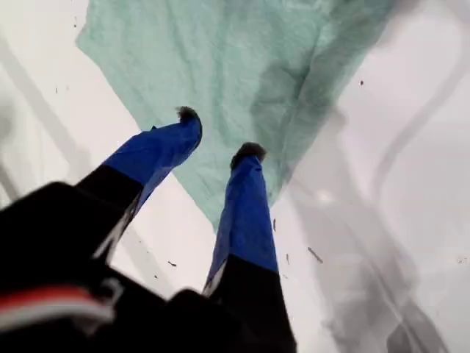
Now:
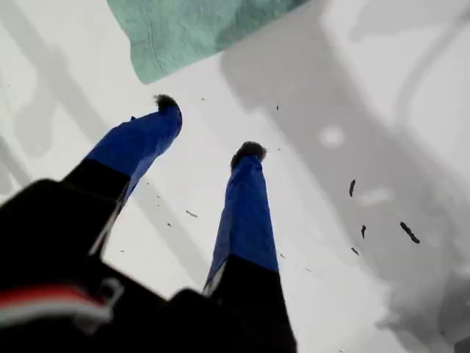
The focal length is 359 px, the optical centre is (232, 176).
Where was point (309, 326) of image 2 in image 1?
hidden
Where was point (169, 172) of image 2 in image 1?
[157, 230]
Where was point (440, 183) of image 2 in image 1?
[331, 218]
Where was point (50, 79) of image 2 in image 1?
[77, 168]
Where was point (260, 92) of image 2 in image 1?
[219, 167]
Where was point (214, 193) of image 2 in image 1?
[189, 243]
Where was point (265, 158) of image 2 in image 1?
hidden
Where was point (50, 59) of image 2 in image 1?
[80, 154]
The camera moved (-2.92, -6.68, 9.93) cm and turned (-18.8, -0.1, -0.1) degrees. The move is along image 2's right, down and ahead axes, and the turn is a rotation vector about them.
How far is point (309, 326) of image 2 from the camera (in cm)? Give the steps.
Same point in image 1: hidden, so can't triangulate
Estimated depth ≈ 28.4 cm
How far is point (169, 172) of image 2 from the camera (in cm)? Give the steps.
Same point in image 1: (157, 230)
Lens distortion: small
Without the rotation = (157, 230) rotated by (18.8, 0.1, 0.1) degrees = (157, 111)
Parallax in y = 111 − 172 = -61 px
Pixels from centre = 111 − 176 = -65 px
Depth = (focal length × move down − pixels from centre × move ahead) ÷ parallax = (359 × (-6.68) − (-65) × 9.93) ÷ (-61) = (-2398.12 − (-645.45)) ÷ (-61) = -1752.67 ÷ (-61) = 28.7 cm
